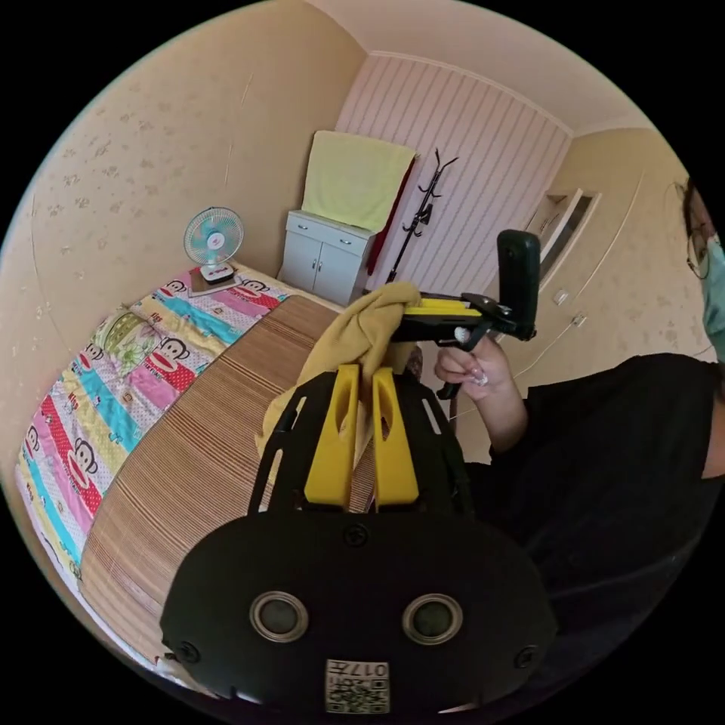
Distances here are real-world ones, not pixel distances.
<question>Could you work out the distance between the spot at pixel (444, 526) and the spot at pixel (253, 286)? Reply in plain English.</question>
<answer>I'd say 54.6 inches.</answer>
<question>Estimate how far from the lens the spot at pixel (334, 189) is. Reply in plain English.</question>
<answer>The depth is 59.6 inches.</answer>
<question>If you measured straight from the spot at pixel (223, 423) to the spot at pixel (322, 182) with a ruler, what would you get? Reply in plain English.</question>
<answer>roughly 83.8 inches</answer>
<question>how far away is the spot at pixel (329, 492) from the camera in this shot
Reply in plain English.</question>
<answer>2.4 inches from the camera.</answer>
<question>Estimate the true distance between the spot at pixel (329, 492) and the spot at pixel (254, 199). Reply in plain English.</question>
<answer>They're about 77.8 inches apart.</answer>
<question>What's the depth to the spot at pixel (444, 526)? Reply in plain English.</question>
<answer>Looks like 1.8 inches.</answer>
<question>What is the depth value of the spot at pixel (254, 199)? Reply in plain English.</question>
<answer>I'd estimate 47.0 inches.</answer>
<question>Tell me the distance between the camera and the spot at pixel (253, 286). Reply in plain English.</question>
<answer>43.9 inches, roughly.</answer>
